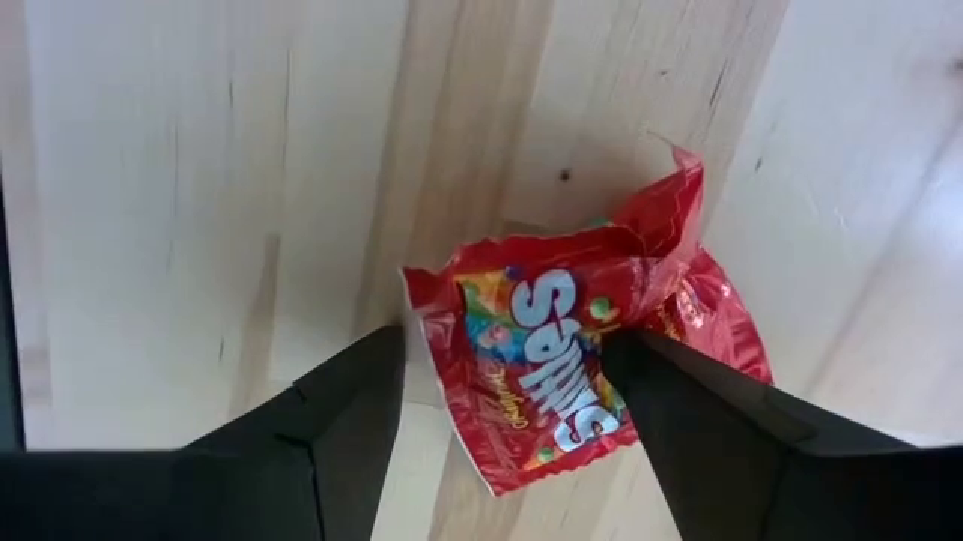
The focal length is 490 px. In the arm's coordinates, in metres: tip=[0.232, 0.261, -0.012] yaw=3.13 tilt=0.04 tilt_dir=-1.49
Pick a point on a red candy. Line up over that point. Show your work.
Red candy: at (557, 361)
Where the gripper would land: (526, 352)
Gap right in the picture ≈ 0.004 m
Gap up in the picture ≈ 0.006 m
Picture right, in the arm's axes = (cos(yaw), sin(yaw)) = (cos(3.13), sin(3.13)) = (-1.000, 0.012)
Picture up, in the arm's axes = (-sin(yaw), cos(yaw)) = (-0.012, -1.000)
Move = gap right × picture right + gap up × picture up = 0.004 × (-1.000, 0.012) + 0.006 × (-0.012, -1.000) = (-0.004, -0.006) m
New position = tip + move = (0.232, 0.261) + (-0.004, -0.006) = (0.228, 0.255) m
Length of the move = √((-0.004)² + (-0.006)²) = 0.007 m
Lined up before moving (within 0.02 m)? 0.007 < 0.02, so yes
